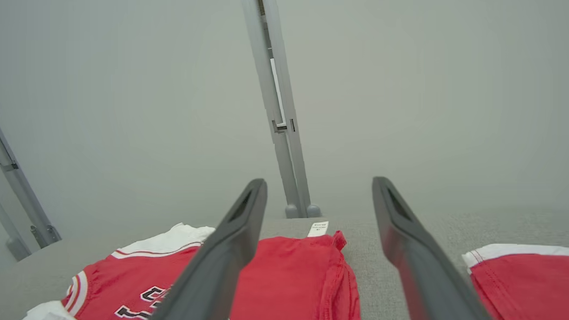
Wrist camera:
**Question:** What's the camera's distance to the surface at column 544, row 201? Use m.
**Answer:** 0.623 metres

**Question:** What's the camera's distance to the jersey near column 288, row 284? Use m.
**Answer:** 0.326 metres

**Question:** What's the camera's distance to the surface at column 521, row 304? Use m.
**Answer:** 0.208 metres

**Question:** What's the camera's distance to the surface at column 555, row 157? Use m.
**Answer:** 0.585 metres

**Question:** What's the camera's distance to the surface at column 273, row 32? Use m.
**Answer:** 0.666 metres

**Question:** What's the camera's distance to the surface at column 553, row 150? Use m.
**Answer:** 0.581 metres

